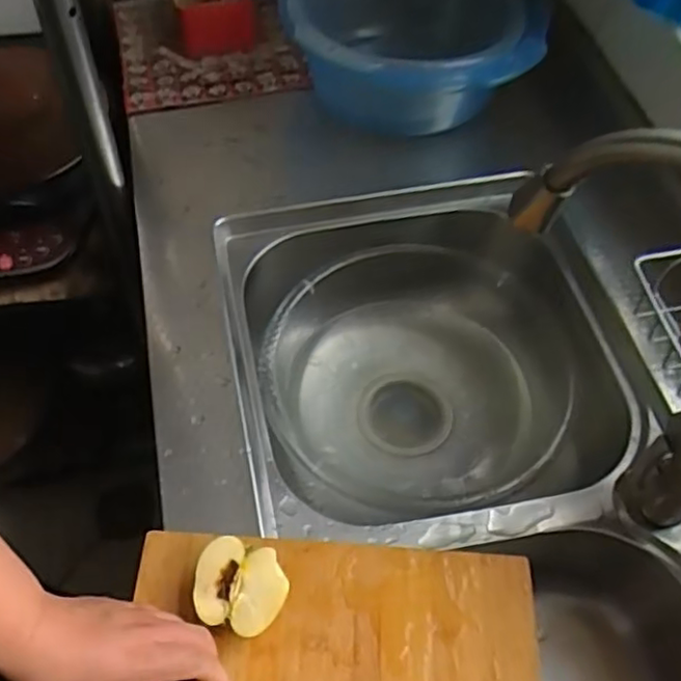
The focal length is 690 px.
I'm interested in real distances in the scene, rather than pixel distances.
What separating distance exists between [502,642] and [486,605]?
0.089 ft

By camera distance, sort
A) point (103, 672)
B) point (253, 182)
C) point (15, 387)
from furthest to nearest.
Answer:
point (15, 387), point (253, 182), point (103, 672)

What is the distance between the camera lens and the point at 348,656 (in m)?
0.478

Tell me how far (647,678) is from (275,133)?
2.164ft

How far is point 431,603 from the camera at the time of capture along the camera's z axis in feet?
1.649

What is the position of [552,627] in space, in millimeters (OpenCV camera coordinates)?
(197, 268, 640)

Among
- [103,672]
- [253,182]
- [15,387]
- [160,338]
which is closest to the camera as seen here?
[103,672]

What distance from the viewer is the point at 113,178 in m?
0.749

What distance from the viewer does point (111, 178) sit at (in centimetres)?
74.7

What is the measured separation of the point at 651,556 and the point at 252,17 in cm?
73.7

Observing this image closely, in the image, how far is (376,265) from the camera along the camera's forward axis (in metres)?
0.800

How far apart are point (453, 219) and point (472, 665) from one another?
1.554 feet

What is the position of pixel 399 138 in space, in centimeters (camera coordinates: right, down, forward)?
(6.2, -22.0, 78.7)

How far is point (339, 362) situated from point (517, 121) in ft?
1.078

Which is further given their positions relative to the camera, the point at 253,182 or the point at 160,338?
the point at 253,182

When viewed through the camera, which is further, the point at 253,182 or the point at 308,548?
the point at 253,182

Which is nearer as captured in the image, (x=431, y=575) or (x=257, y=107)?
(x=431, y=575)

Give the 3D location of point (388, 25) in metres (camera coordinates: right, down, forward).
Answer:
(0.056, -0.383, 0.888)

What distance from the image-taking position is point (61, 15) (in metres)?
0.606

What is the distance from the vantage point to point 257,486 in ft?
1.928

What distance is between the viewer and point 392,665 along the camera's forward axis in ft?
1.563

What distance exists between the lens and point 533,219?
1.498 ft

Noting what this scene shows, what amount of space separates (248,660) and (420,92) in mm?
572
